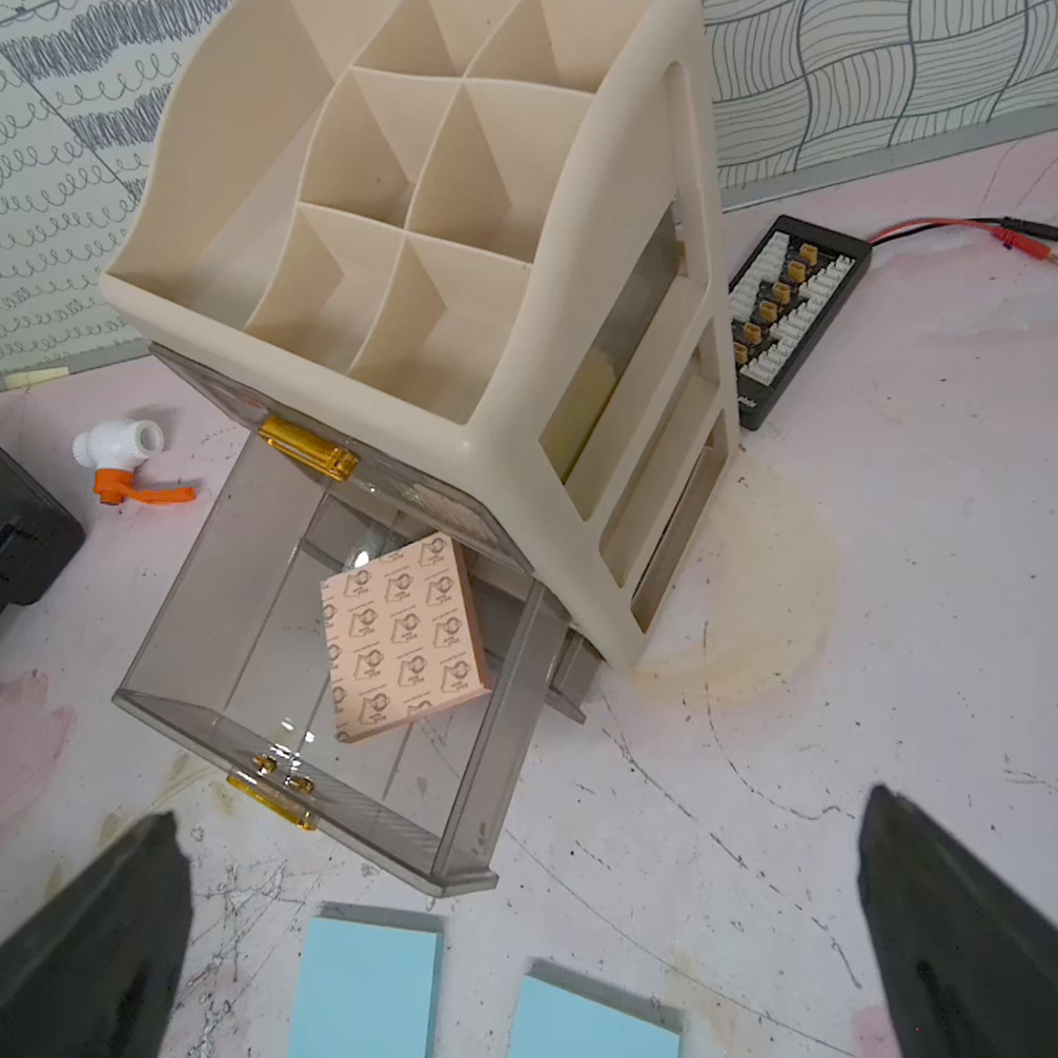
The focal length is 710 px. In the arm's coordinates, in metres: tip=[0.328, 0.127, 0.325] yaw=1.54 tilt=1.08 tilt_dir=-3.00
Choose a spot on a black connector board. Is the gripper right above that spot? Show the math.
Black connector board: pixel (796, 281)
Going straight down, the gripper lands at: (710, 923)
Error right in the image ≈ 0.105 m
Error up in the image ≈ 0.336 m
Image right, in the arm's axes = (cos(yaw), sin(yaw)) = (cos(1.54), sin(1.54)) = (0.031, 1.000)
Image up, in the arm's axes = (-sin(yaw), cos(yaw)) = (-1.000, 0.031)
Move = error right × image right + error up × image up = 0.105 × (0.031, 1.000) + 0.336 × (-1.000, 0.031) = (-0.333, 0.115) m
Goal = tip + move = (0.328, 0.127) + (-0.333, 0.115) = (-0.005, 0.242) m
Length of the move = √((-0.333)² + 0.115²) = 0.352 m
Lined up (within 0.02 m)? 0.352 ≥ 0.02, so no
